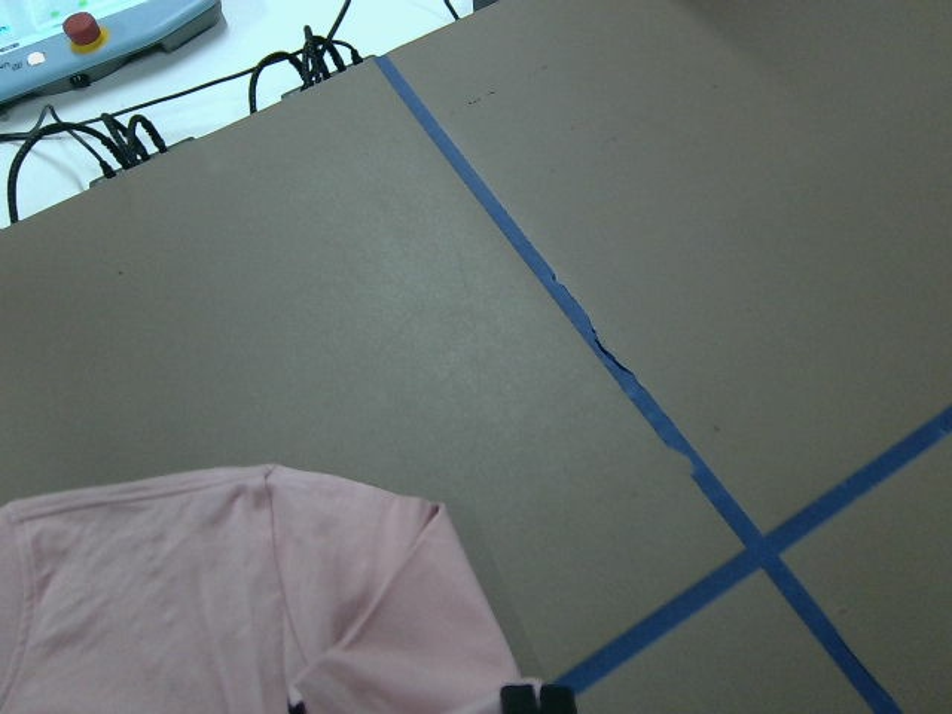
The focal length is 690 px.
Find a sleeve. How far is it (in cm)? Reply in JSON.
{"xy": [394, 631], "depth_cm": 30.5}
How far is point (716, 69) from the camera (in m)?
0.46
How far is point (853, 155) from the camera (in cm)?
42.1
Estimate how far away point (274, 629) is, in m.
0.31
